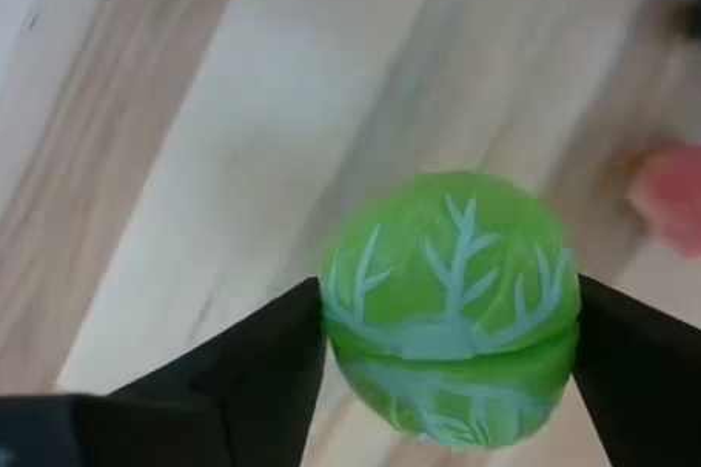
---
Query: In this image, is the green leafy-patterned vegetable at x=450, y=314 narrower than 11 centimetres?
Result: yes
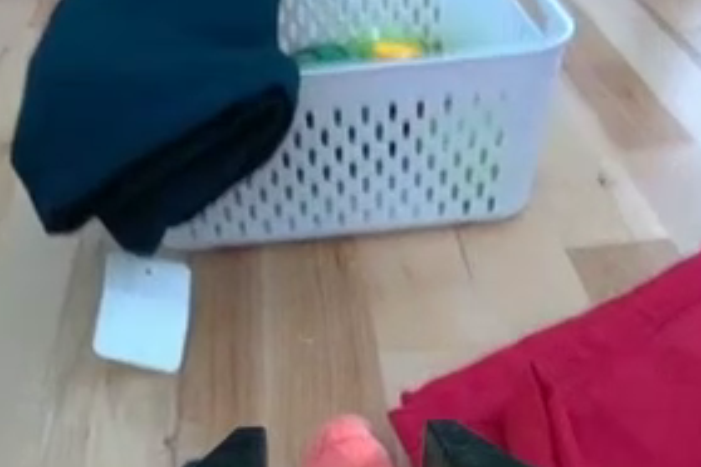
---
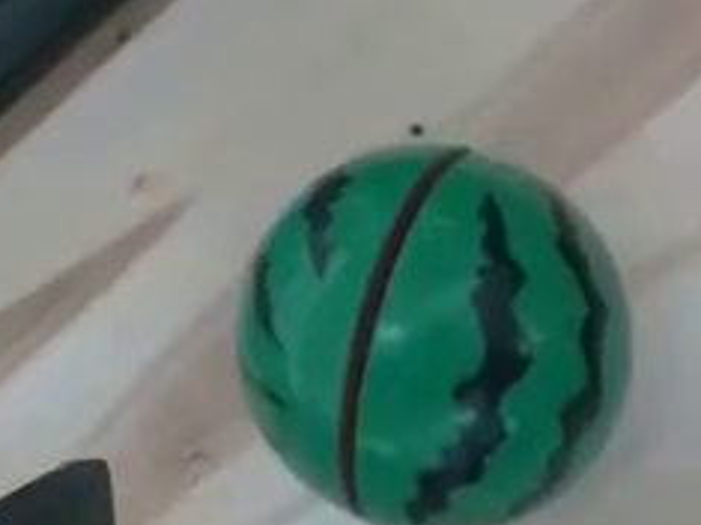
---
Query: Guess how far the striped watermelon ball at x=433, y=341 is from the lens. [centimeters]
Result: approx. 13 centimetres
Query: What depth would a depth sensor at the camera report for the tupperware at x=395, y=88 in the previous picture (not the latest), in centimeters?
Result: approx. 32 centimetres
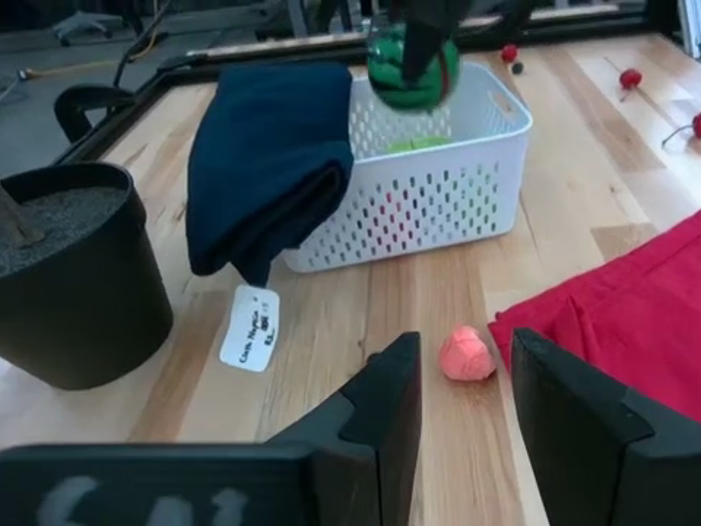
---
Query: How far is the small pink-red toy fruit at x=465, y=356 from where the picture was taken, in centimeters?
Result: approx. 26 centimetres
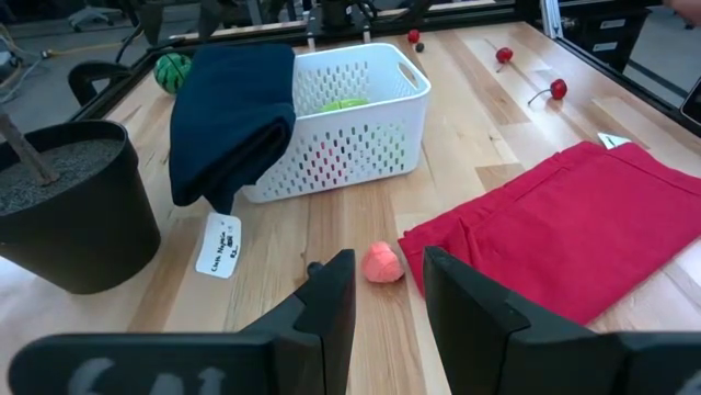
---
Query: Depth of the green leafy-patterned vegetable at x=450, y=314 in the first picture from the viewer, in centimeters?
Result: approx. 9 centimetres
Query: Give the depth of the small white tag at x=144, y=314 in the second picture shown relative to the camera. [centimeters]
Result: approx. 33 centimetres
